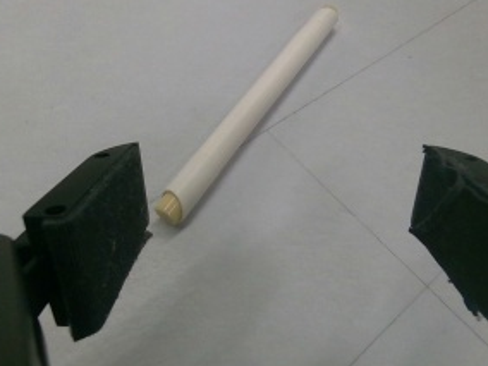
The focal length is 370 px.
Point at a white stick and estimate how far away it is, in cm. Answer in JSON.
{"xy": [188, 186], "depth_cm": 14.1}
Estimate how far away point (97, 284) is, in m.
0.080
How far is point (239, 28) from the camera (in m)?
0.202
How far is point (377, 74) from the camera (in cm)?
19.1
